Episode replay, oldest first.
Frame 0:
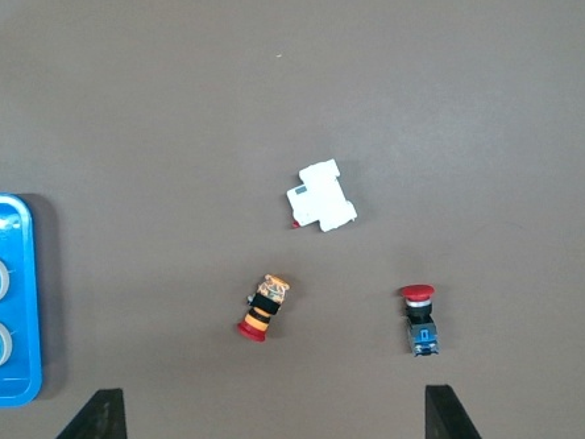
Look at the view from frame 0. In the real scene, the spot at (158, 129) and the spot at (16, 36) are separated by twenty-two centimetres, point to point.
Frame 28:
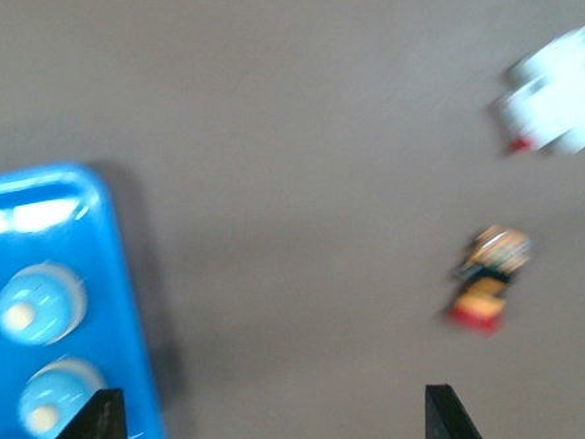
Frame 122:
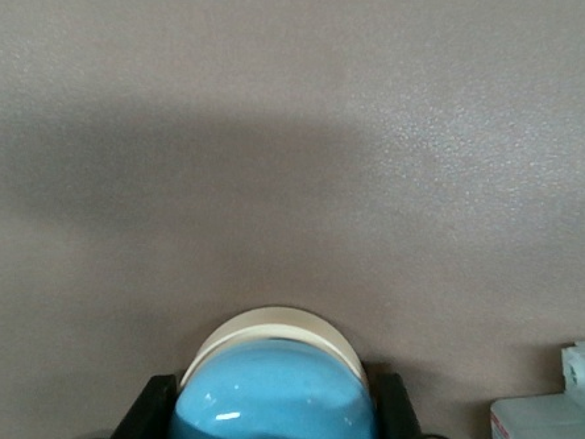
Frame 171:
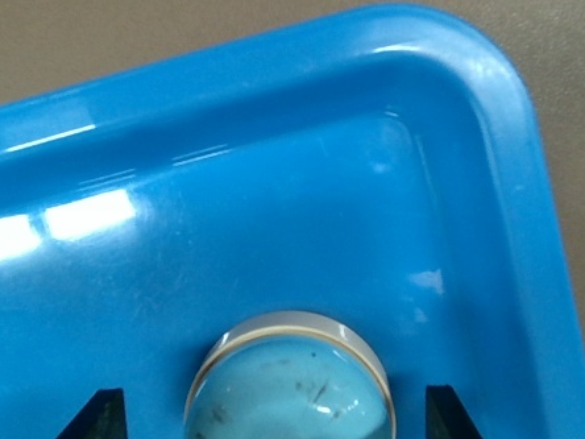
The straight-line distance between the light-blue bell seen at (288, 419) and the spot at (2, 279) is eleven centimetres.
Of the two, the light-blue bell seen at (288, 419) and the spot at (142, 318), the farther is the spot at (142, 318).
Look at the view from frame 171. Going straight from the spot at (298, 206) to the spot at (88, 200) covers seven centimetres.
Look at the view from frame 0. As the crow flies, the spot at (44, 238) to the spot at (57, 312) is ten centimetres.
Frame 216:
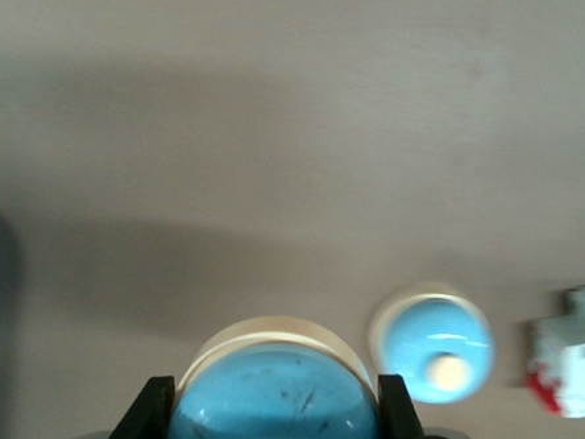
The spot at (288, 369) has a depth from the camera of thirteen centimetres.
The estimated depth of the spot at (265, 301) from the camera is twenty-nine centimetres.
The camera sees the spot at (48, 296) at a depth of twenty-nine centimetres.
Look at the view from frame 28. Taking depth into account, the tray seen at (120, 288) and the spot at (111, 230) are five centimetres apart.
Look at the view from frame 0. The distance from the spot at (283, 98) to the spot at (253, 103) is four centimetres.
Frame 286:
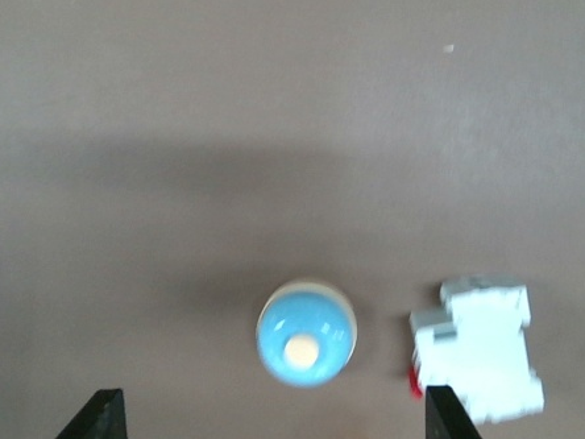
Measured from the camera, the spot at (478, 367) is twenty-nine centimetres away.
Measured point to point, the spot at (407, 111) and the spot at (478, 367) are sixteen centimetres apart.
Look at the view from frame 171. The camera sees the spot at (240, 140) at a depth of fifteen centimetres.
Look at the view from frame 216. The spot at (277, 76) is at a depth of twenty-six centimetres.
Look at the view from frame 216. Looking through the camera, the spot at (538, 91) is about twenty-seven centimetres away.
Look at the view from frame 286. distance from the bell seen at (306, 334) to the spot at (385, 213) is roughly nine centimetres
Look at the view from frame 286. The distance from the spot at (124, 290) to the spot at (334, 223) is fifteen centimetres.
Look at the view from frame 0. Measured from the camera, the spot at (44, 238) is sixty-six centimetres away.
